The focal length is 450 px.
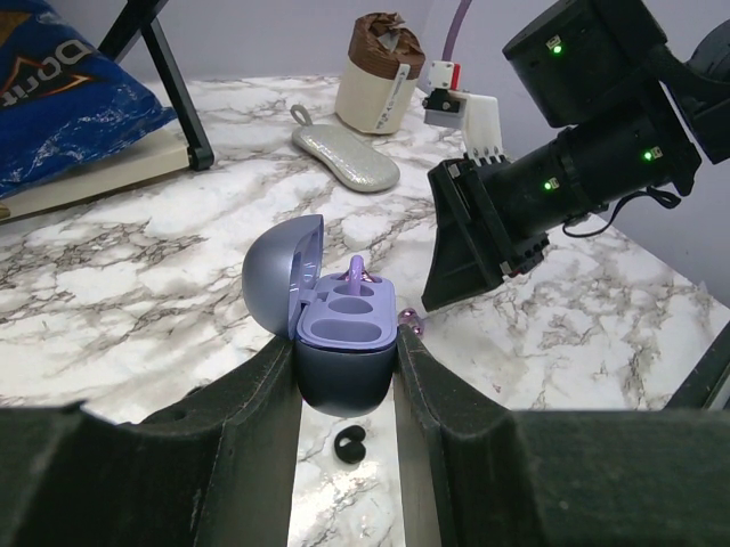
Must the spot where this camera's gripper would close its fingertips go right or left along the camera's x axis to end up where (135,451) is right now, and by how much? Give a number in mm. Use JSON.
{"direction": "left", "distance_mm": 17}

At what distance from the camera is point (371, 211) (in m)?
0.530

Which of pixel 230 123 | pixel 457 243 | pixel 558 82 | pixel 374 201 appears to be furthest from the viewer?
pixel 230 123

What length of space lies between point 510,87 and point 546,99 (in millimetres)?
579

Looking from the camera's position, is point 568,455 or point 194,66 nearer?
point 568,455

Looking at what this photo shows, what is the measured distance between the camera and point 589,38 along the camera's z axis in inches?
9.42

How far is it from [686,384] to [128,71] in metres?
0.773

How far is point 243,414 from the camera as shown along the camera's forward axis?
0.254 ft

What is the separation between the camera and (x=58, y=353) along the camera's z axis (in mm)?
308

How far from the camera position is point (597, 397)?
415mm

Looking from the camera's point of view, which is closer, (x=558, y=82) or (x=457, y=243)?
(x=558, y=82)

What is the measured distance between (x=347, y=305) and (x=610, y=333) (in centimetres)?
44.7

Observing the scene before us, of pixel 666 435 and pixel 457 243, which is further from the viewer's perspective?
pixel 457 243

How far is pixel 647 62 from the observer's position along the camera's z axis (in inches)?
9.35

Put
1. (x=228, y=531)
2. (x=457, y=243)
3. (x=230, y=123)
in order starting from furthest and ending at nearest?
(x=230, y=123)
(x=457, y=243)
(x=228, y=531)

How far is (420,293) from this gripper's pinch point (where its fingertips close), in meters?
0.309

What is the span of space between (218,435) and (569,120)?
272 millimetres

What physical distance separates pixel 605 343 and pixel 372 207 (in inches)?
11.75

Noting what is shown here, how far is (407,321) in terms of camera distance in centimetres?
41.5

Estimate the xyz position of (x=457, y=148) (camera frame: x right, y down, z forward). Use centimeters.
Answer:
(14.5, -21.1, 72.2)

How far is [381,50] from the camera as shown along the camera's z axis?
0.587m

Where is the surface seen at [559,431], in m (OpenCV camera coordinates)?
(0.014, 0.011, 0.033)

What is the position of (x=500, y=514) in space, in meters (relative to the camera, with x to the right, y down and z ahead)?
(0.013, 0.023, 0.043)

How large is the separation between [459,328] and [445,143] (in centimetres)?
39.8

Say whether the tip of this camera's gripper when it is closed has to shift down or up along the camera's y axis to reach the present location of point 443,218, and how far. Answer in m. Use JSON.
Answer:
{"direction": "up", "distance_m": 0.065}

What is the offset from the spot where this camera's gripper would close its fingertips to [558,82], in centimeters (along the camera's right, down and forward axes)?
(11.5, -13.1, 10.4)

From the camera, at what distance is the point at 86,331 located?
326 millimetres
